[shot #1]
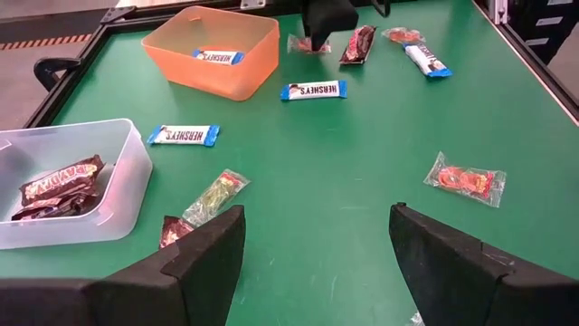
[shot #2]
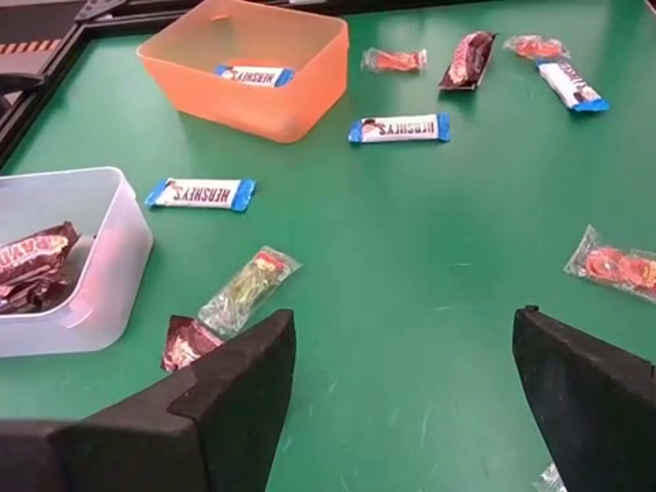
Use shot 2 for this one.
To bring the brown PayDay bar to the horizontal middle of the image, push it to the right.
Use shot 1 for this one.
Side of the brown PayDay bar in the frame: left.
